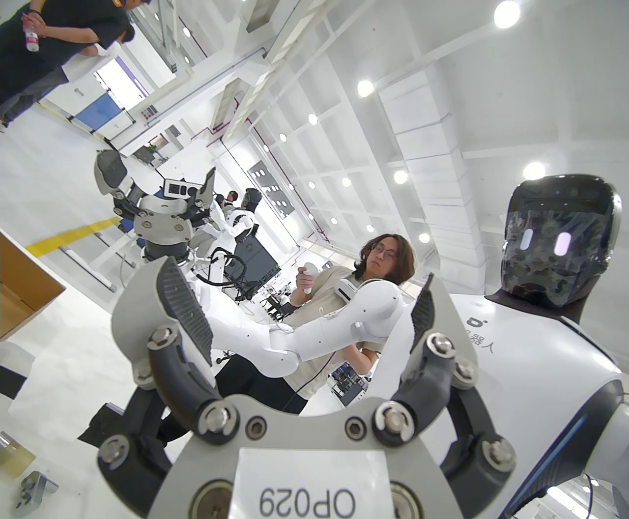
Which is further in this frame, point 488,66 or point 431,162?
point 431,162

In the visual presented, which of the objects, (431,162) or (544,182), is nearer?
(544,182)

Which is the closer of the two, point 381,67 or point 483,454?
point 483,454

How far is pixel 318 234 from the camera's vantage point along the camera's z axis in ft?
25.965

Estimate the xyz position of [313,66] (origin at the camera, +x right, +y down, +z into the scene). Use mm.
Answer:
(148, -3959, 4530)

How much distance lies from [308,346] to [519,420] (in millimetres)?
436

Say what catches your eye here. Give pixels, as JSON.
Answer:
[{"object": "bracket", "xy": [35, 489]}]

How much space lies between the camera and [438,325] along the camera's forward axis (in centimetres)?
8.9

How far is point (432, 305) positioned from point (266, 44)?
6999 mm

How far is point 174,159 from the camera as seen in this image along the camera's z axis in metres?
6.026

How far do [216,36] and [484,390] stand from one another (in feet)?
24.225

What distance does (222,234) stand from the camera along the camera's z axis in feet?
7.486

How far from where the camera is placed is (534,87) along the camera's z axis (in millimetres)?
2446

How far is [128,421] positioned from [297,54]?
20.797 ft

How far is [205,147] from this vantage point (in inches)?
250.44

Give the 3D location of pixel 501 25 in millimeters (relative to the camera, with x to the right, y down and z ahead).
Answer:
(2119, -2586, 2208)

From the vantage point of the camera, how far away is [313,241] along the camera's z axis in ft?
25.233

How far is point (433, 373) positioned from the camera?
72mm
